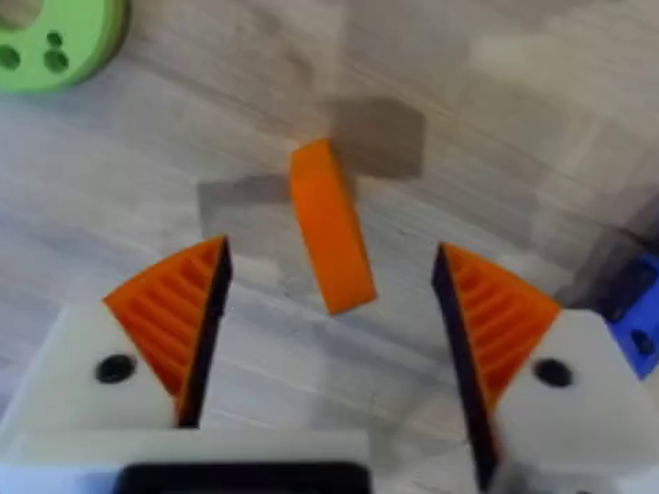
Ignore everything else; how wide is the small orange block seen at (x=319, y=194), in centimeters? 2.2 cm
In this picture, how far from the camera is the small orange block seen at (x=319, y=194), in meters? 0.201 m
